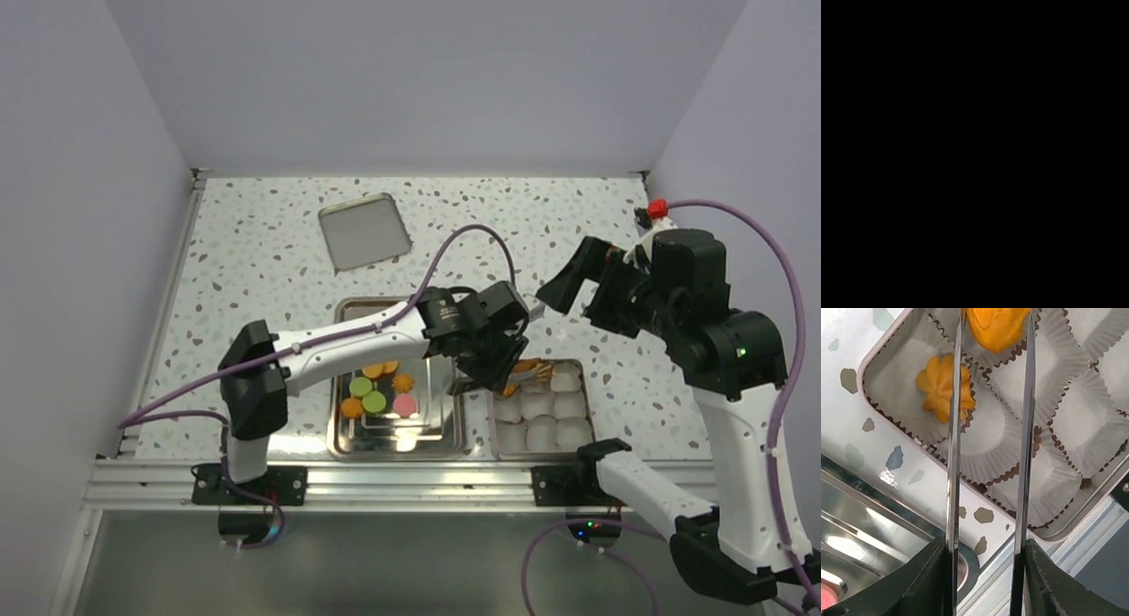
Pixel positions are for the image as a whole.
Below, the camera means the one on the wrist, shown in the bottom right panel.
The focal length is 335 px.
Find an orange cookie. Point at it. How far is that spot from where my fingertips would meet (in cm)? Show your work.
Where the fingertips would meet: pixel (985, 543), depth ≈ 14.8 cm
Orange cookie: pixel (996, 309), depth ≈ 17.9 cm
Forward = object depth - fingertip depth = 17.9 - 14.8 = 3.1 cm
Right of the fingertips ≈ 0.4 cm
Down from the fingertips ≈ -12.1 cm
Total distance = sqrt(forward^2 + right^2 + down^2) = sqrt(3.1^2 + 0.4^2 + (-12.1)^2) = 12.5 cm
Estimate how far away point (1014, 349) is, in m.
0.212
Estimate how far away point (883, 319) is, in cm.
21.2
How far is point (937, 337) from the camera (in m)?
0.206
